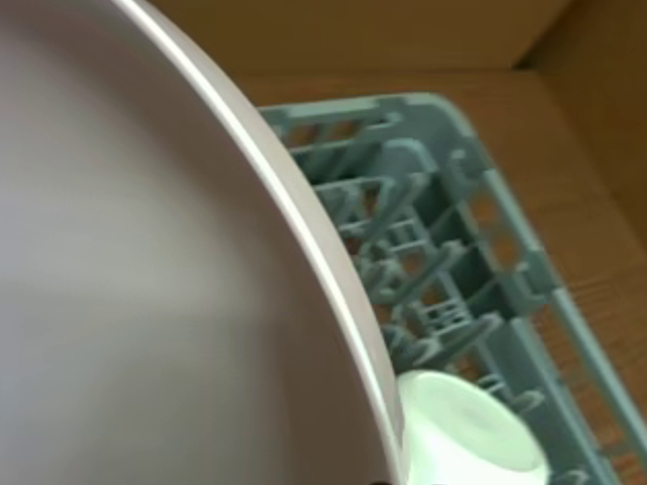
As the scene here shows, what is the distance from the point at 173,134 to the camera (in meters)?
0.099

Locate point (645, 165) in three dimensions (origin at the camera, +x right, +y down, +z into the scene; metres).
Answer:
(0.322, -0.078, 0.634)

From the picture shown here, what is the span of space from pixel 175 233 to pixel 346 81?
20.45 inches

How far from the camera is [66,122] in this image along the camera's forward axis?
0.106 meters

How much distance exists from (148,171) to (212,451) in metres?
0.047

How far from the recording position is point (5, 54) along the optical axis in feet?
0.348

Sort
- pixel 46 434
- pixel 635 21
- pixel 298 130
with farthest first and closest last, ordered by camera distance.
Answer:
pixel 635 21
pixel 298 130
pixel 46 434

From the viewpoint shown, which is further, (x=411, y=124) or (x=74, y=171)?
(x=411, y=124)

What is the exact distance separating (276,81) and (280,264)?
0.490 m

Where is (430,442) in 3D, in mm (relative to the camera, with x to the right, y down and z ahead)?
(53, 99, 320)

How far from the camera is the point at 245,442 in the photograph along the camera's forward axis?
4.36 inches

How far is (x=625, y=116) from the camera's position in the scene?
64.9cm

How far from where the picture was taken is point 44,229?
11.4 centimetres

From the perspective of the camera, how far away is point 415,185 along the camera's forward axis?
1.608ft

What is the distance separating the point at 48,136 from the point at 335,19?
1.541 feet

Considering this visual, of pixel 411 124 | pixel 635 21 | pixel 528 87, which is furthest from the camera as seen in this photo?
pixel 528 87

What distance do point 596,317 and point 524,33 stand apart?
31.1 cm

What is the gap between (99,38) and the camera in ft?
0.321

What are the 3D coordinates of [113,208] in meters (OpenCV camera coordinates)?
(-0.032, -0.005, 0.108)

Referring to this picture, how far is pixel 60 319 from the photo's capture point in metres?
0.119

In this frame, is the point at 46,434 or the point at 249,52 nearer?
the point at 46,434

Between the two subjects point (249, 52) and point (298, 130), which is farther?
point (249, 52)
